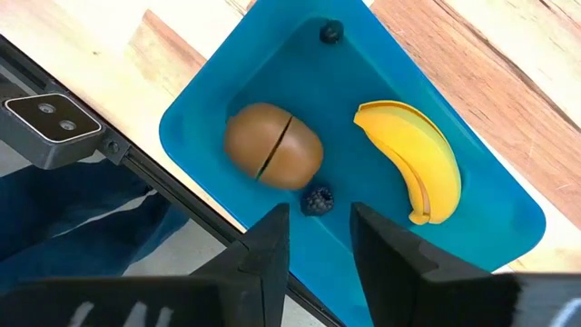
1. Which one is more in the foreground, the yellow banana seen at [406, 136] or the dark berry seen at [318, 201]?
yellow banana
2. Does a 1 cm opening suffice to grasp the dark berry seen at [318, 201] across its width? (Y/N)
N
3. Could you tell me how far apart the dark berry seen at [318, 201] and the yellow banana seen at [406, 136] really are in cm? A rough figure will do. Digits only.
7
